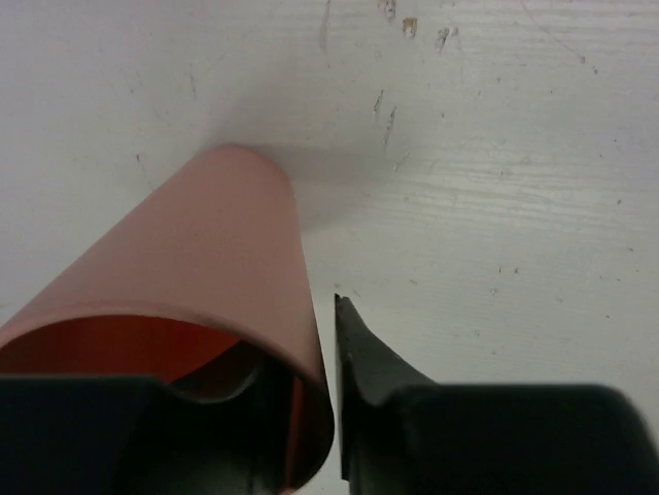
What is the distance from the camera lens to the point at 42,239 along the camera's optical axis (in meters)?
0.241

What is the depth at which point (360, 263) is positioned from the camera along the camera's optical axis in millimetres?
217

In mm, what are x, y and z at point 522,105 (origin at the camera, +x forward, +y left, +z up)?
(164, -77, 60)

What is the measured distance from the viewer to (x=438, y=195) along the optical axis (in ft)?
0.625

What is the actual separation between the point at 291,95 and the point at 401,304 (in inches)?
4.93

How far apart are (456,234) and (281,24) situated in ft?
0.405

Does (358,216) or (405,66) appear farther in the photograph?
(358,216)

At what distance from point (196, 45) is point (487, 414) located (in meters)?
0.184

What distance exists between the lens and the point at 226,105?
18.2 centimetres

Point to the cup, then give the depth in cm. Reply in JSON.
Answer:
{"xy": [195, 269], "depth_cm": 8.9}

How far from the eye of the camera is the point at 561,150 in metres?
0.171

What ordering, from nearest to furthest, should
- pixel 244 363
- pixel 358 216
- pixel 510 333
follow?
pixel 244 363 → pixel 358 216 → pixel 510 333

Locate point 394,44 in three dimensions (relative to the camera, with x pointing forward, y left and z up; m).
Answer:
(0.159, -0.024, 0.082)

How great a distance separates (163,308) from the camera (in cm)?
7.5

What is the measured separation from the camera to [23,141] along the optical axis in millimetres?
207

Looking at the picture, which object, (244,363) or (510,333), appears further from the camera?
(510,333)

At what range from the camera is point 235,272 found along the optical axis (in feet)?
0.306
